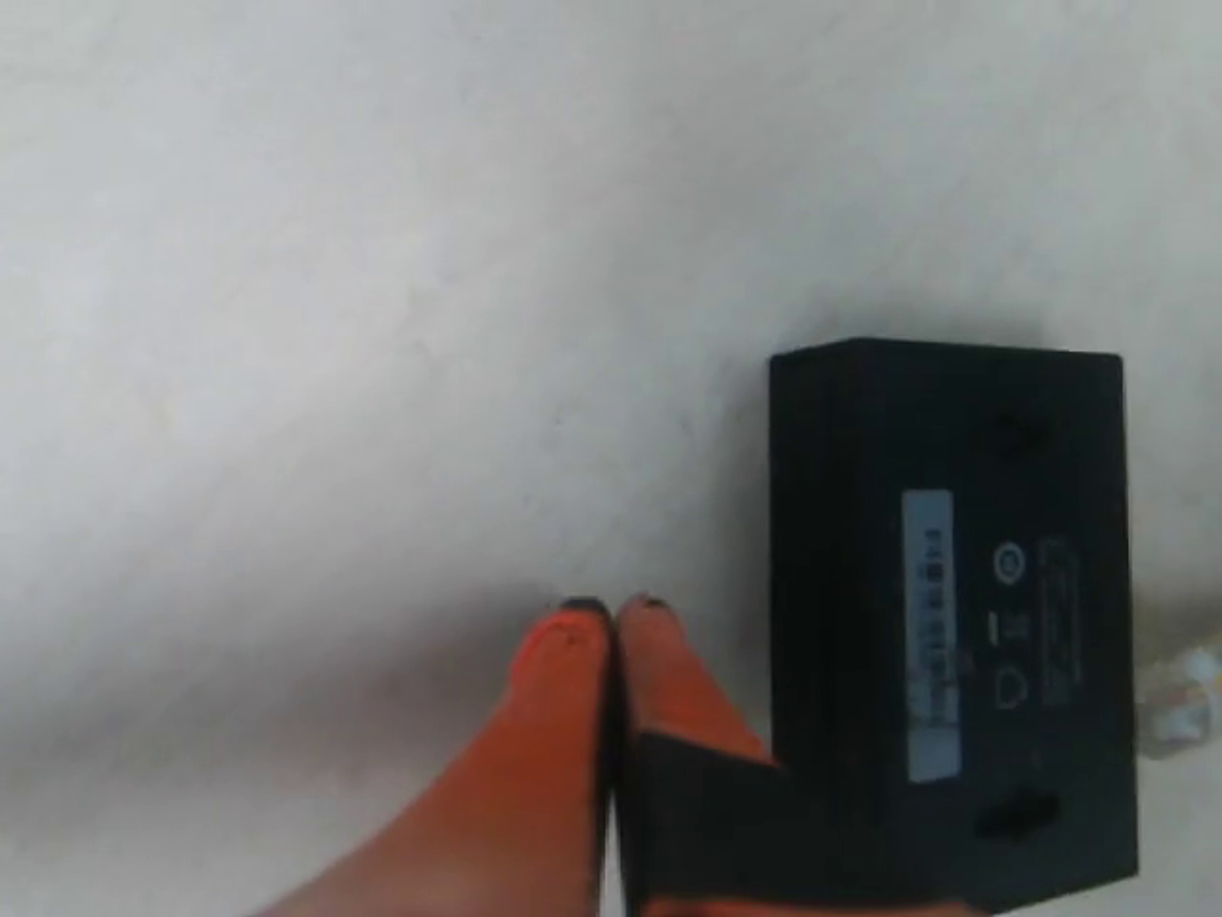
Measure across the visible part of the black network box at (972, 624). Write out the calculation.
True span ≈ 5.0 cm
Opposite edges: (772, 631), (1129, 620)
Span in pixels = √((1129 - 772)² + (631 - 620)²) = 357 px
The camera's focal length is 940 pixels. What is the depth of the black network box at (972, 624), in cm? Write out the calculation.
Distance from the camera = focal length · true span / span in pixels = 940 · 5.0 / 357 = 13.2 cm
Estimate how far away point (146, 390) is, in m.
0.11
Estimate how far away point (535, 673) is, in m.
0.09
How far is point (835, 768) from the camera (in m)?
0.12
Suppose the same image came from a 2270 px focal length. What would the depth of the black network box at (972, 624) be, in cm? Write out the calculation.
Distance from the camera = focal length · true span / span in pixels = 2270 · 5.0 / 357 = 31.8 cm
